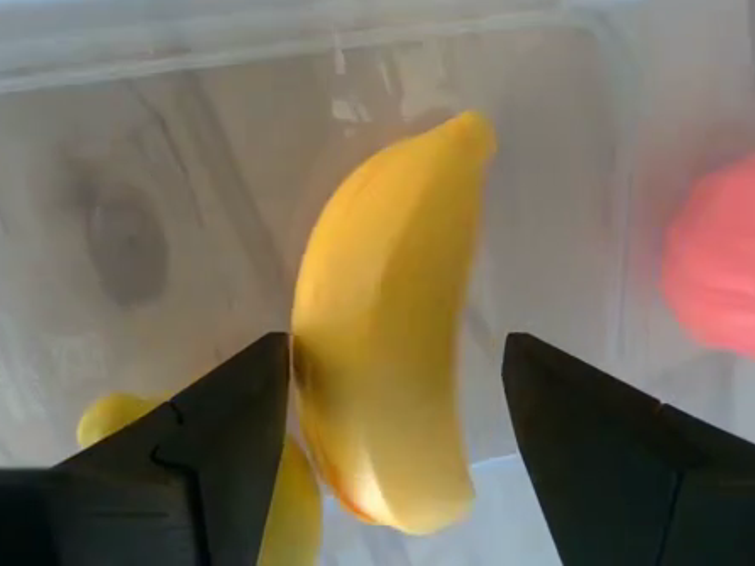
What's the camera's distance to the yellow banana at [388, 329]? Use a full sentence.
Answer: The estimated depth of the yellow banana at [388, 329] from the camera is 102mm.
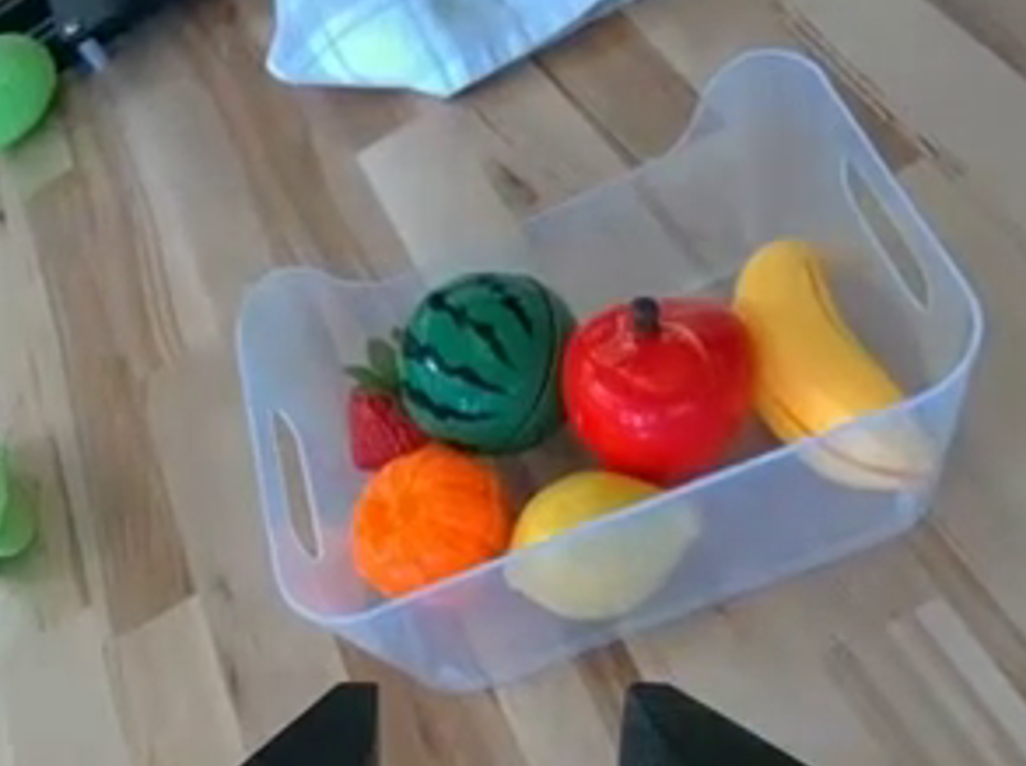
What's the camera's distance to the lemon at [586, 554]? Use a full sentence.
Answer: The estimated depth of the lemon at [586, 554] from the camera is 296mm.
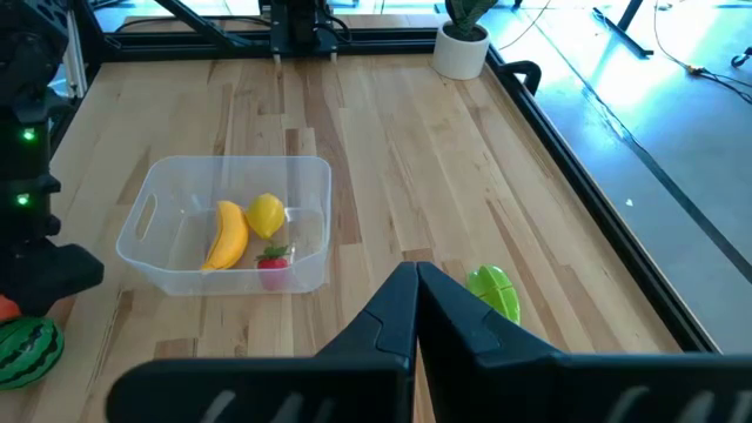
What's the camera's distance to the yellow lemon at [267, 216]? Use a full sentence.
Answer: The estimated depth of the yellow lemon at [267, 216] from the camera is 439mm.
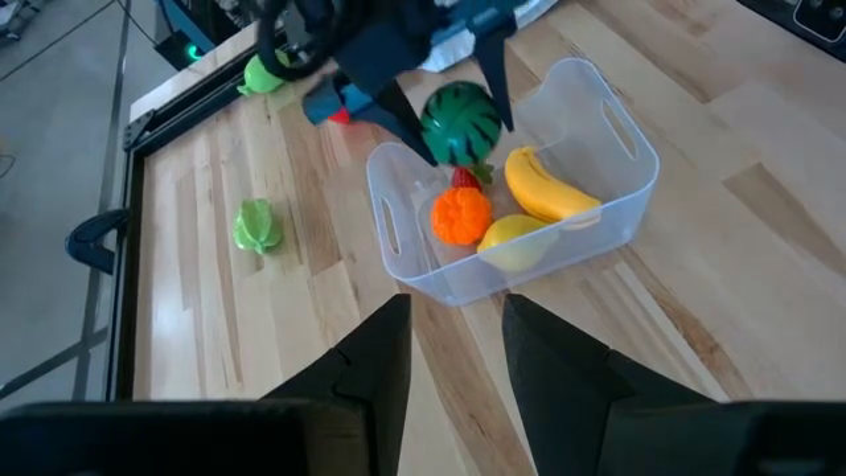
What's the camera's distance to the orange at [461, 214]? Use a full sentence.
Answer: The estimated depth of the orange at [461, 214] from the camera is 362mm.
